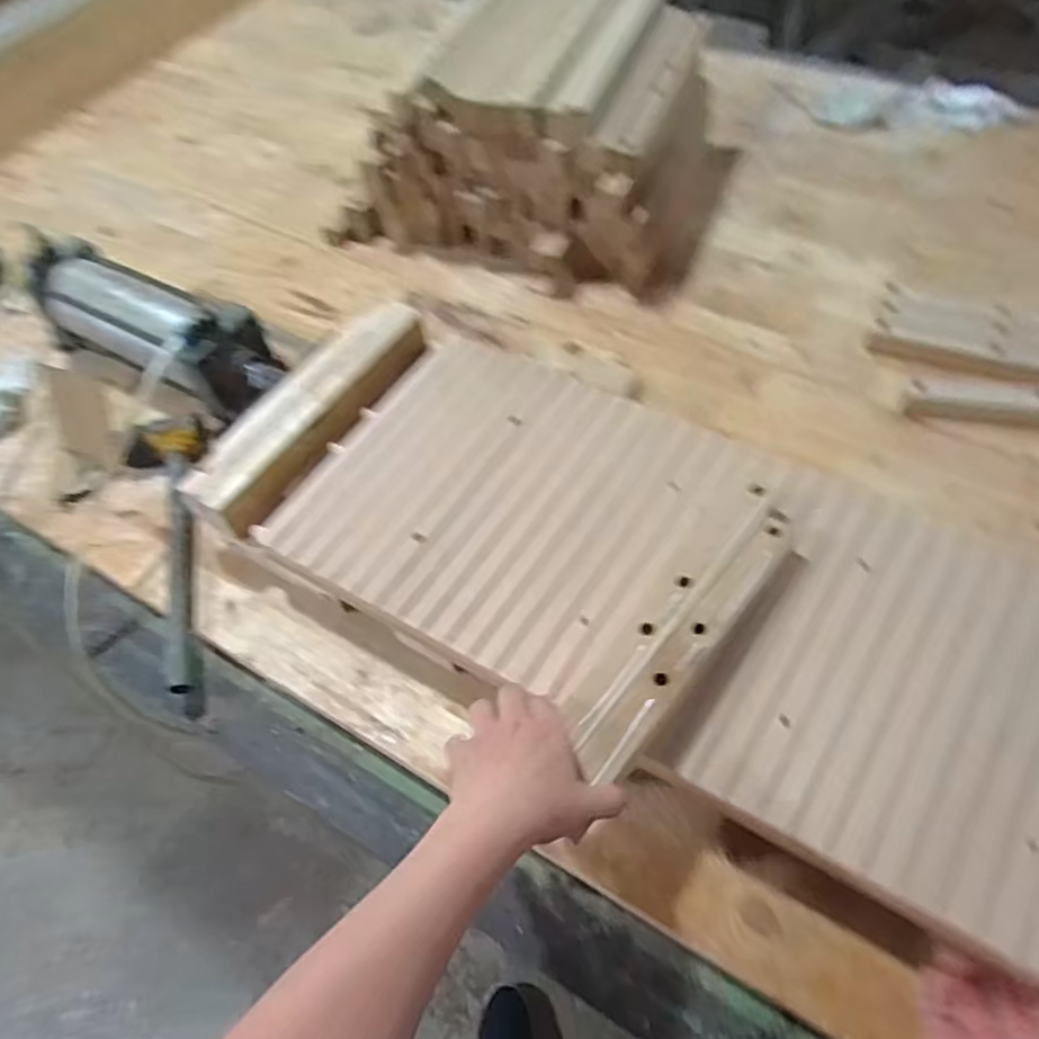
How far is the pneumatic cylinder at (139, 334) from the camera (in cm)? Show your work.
Opposite edges: (26, 263), (279, 381)
Physical size ≈ 32.2 cm
Size in pixels = √((279 - 26)² + (381 - 263)²) = 279 px
Focal length ≈ 730 px
Distance = focal length · physical size / size in pixels = 730 · 32.2 / 279 = 84.3 cm
